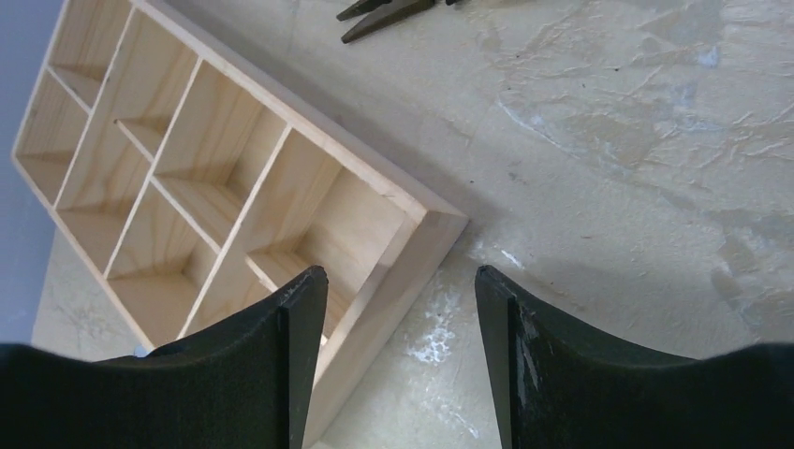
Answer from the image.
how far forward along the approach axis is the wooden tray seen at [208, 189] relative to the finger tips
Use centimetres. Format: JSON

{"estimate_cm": 9.2}

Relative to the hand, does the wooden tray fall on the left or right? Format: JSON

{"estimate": "left"}

